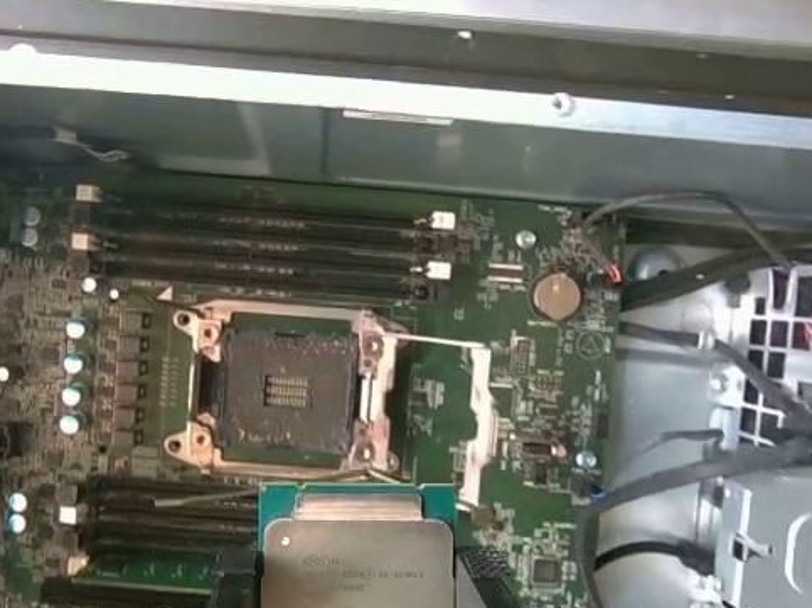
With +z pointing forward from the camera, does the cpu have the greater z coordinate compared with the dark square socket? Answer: no
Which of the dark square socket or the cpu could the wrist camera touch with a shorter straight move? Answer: the cpu
